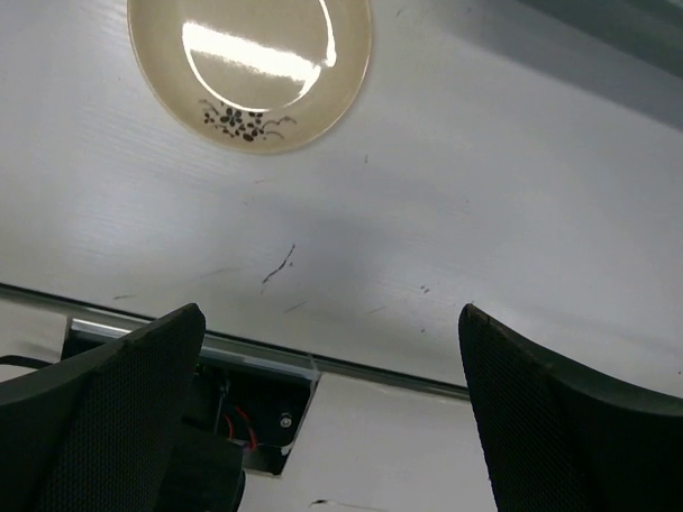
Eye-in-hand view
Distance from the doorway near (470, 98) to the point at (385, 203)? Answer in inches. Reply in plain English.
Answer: I can't find the doorway in this picture.
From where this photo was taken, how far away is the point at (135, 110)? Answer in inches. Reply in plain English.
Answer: Roughly 11.6 inches.
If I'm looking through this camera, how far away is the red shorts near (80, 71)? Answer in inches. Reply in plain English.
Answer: I don't see the red shorts anywhere in the frame.
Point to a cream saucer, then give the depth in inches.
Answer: (251, 60), 11.6 inches
